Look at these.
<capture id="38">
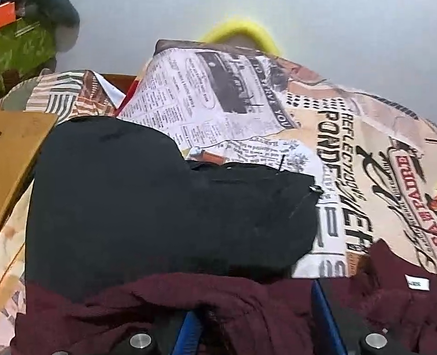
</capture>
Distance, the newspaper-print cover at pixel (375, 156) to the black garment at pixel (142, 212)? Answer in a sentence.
The estimated distance from the black garment at pixel (142, 212) to the newspaper-print cover at pixel (375, 156) is 46.4 cm.
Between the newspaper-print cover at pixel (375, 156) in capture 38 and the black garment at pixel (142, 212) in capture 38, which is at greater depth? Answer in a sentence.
Of the newspaper-print cover at pixel (375, 156) in capture 38 and the black garment at pixel (142, 212) in capture 38, the one sitting further away is the newspaper-print cover.
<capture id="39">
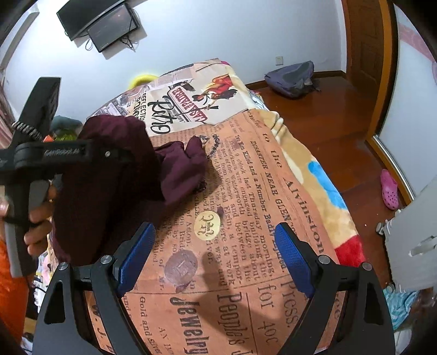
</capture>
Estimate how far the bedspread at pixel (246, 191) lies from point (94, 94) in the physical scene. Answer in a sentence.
The distance of point (94, 94) from the bedspread at pixel (246, 191) is about 177.4 cm.
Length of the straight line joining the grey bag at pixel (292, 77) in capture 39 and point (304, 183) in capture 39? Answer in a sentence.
Taking depth into account, the grey bag at pixel (292, 77) in capture 39 and point (304, 183) in capture 39 are 129.8 cm apart.
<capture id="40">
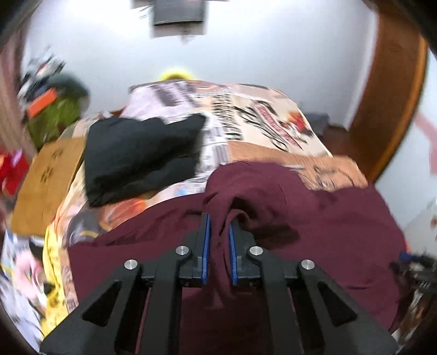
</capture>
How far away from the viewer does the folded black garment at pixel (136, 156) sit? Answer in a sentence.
The depth of the folded black garment at pixel (136, 156) is 26.1 cm.
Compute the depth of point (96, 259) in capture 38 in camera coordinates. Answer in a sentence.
The picture puts point (96, 259) in capture 38 at a depth of 18.4 cm.
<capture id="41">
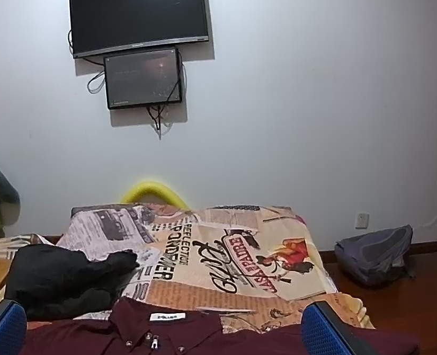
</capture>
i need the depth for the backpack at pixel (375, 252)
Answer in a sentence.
Looking through the camera, the backpack at pixel (375, 252) is about 157.1 cm away.
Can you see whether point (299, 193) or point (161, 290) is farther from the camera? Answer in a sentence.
Between point (299, 193) and point (161, 290), the one lying at greater depth is point (299, 193).
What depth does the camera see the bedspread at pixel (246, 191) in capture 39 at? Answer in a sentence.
The camera is separated from the bedspread at pixel (246, 191) in capture 39 by 21.4 cm.
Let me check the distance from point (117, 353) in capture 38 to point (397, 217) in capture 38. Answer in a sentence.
Point (117, 353) in capture 38 and point (397, 217) in capture 38 are 42.7 cm apart.
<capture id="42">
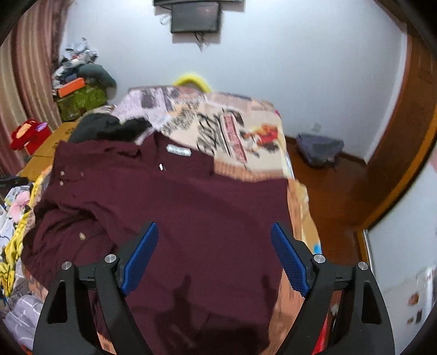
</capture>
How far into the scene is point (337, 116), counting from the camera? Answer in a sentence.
Looking through the camera, point (337, 116) is about 126.0 cm away.
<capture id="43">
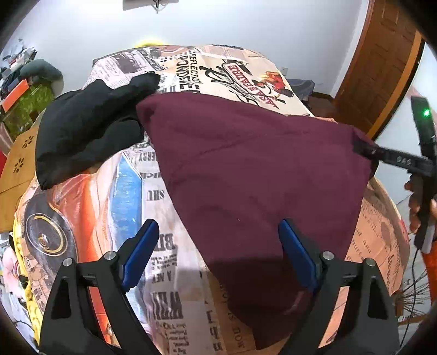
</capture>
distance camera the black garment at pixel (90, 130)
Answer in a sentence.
In this image, the depth of the black garment at pixel (90, 130) is roughly 19.9 cm.
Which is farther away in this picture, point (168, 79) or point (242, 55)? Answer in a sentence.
When point (168, 79) and point (242, 55) are compared by camera distance, the farther is point (242, 55).
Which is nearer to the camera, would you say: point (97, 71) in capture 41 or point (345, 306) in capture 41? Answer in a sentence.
Between point (97, 71) in capture 41 and point (345, 306) in capture 41, the one more in the foreground is point (345, 306) in capture 41.
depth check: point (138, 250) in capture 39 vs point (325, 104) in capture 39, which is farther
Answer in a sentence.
For point (138, 250) in capture 39 versus point (325, 104) in capture 39, the deeper object is point (325, 104) in capture 39.
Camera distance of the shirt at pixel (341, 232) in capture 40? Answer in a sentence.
The camera sees the shirt at pixel (341, 232) in capture 40 at a depth of 18.4 cm.
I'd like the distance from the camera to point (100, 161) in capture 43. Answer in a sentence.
Seen from the camera, point (100, 161) in capture 43 lies at a depth of 22.8 cm.
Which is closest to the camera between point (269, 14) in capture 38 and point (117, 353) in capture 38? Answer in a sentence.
Point (269, 14) in capture 38 and point (117, 353) in capture 38 differ in depth, and the closer of them is point (117, 353) in capture 38.
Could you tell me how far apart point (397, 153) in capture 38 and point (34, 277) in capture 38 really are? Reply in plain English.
Straight-line distance, point (397, 153) in capture 38 to point (34, 277) in capture 38: 62.0 cm.
